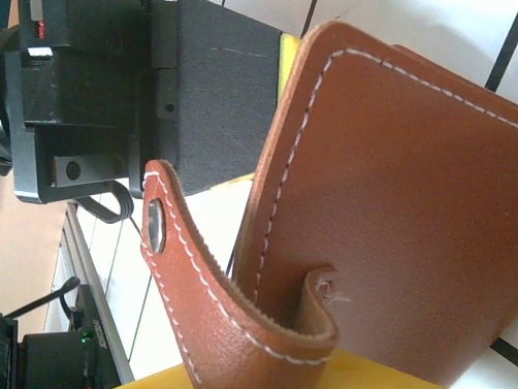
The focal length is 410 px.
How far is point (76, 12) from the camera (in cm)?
10.4
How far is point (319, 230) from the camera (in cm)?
7.0
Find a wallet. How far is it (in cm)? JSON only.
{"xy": [417, 203], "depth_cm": 7.4}
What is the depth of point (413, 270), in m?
0.082
